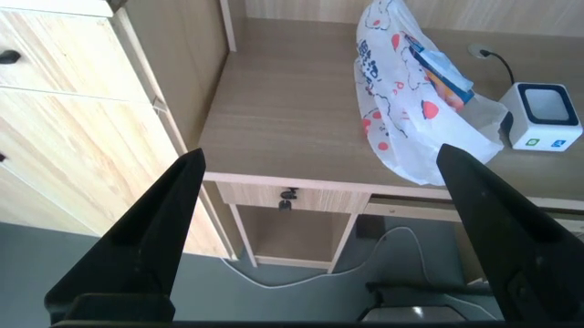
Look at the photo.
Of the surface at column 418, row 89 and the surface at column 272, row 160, the surface at column 418, row 89 is higher.
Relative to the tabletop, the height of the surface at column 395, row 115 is 6.4 centimetres.
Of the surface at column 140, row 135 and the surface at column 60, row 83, the surface at column 140, row 135 is lower.
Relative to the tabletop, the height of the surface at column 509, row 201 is 34.3 centimetres.
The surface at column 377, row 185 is 0.0 centimetres above the tabletop.
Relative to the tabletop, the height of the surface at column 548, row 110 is 5.7 centimetres.
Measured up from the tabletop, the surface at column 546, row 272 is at 34.9 centimetres.
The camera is 42.3 centimetres above the tabletop.
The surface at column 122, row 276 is 34.6 centimetres above the tabletop.
